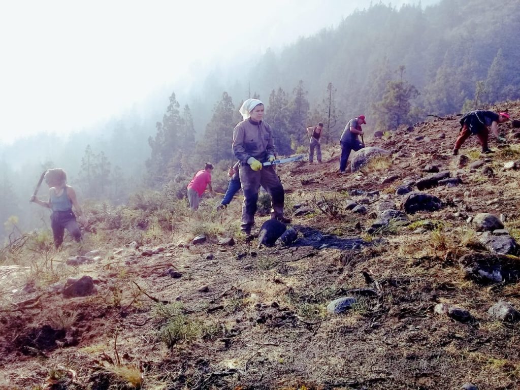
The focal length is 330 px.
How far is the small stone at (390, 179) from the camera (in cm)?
628.9
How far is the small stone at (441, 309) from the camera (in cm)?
204.7
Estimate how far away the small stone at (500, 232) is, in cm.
280.9
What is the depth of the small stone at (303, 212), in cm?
499.2
